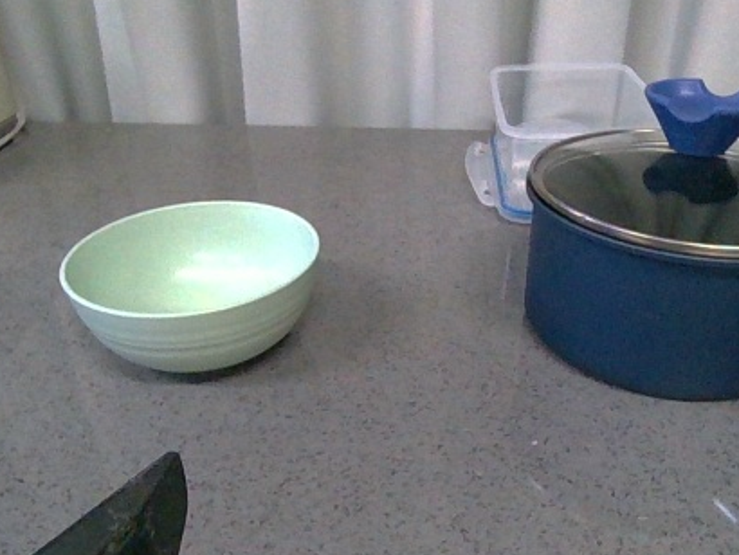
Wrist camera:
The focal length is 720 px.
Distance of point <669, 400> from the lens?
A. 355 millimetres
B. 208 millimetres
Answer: A
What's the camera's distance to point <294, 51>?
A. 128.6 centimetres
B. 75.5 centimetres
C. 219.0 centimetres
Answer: B
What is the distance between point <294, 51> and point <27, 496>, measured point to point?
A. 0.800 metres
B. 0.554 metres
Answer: B
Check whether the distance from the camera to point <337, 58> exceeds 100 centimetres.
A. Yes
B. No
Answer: B
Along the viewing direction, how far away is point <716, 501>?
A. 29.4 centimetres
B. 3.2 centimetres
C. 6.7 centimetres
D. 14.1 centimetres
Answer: A
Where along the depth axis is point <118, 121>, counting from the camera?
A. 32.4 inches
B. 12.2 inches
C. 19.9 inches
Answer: A
